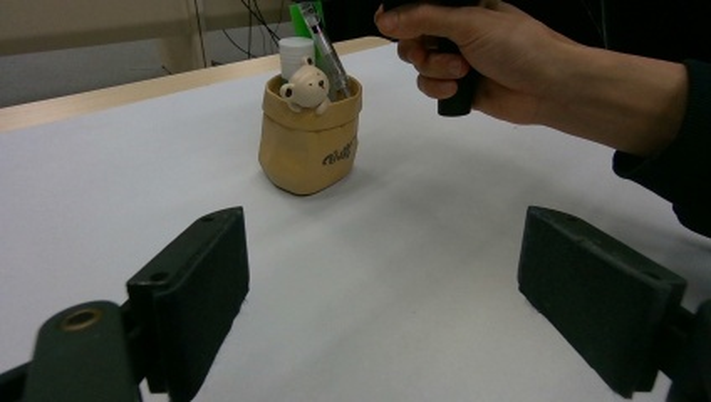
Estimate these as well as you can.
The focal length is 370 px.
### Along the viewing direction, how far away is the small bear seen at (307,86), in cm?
23.4 cm

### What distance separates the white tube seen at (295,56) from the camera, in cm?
24.9 cm

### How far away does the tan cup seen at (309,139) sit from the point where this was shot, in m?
0.266 m

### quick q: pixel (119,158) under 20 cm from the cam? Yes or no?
no

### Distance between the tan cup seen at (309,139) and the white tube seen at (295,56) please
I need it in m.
0.058 m

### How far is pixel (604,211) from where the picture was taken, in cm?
32.7 cm

